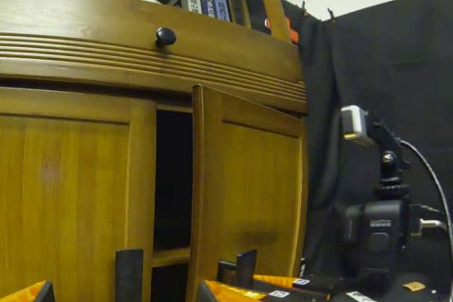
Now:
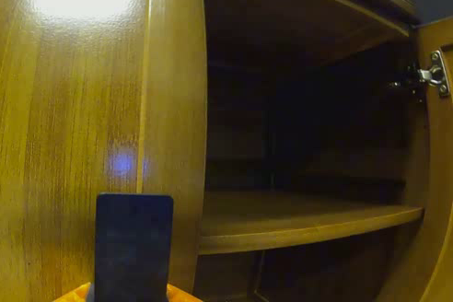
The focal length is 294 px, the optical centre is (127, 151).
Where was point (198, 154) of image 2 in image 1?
[149, 226]
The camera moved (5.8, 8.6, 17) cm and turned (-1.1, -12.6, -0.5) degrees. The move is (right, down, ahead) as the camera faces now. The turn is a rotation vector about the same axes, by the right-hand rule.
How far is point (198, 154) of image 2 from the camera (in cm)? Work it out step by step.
Match in image 1: (149, 226)
Lens distortion: too large to triangulate
Estimated depth ≈ 13.4 cm
